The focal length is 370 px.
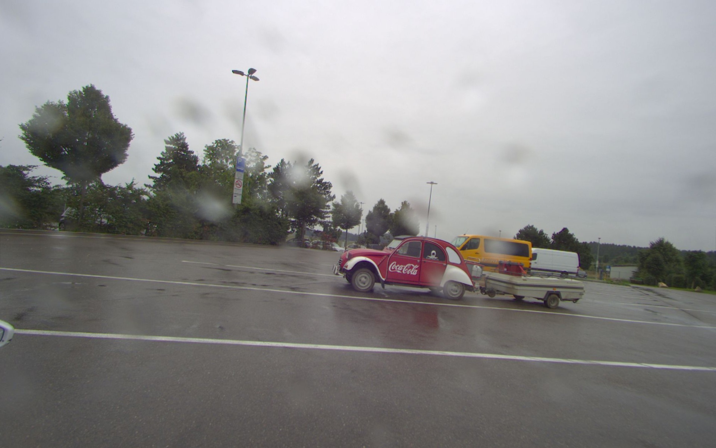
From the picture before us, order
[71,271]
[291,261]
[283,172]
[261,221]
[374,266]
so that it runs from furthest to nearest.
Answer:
[283,172] → [261,221] → [291,261] → [374,266] → [71,271]

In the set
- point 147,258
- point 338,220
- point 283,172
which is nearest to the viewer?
point 147,258

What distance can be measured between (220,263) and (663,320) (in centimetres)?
1318

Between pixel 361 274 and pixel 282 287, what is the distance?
196 cm

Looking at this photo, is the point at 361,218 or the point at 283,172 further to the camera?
the point at 283,172

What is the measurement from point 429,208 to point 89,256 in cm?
4305

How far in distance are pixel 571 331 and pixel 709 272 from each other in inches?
2604

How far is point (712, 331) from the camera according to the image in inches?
370

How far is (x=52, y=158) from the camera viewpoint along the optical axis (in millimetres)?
16465

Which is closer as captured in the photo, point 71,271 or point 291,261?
point 71,271

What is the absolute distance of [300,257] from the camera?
17.0 meters

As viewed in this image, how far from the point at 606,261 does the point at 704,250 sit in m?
23.3

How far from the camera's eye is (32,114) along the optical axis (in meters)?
15.7

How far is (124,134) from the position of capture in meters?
16.7

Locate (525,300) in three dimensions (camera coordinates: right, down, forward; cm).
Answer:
(496, 192, 1100)

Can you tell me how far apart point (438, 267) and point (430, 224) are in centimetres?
4046

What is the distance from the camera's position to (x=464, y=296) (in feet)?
31.0

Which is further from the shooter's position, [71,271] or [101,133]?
[101,133]

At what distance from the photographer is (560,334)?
680 cm

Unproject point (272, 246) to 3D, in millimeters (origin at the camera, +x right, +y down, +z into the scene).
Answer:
(-5294, 729, 22248)

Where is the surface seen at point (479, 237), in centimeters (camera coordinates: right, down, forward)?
(695, 19, 2138)

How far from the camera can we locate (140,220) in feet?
58.8

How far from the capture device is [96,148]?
15.8m
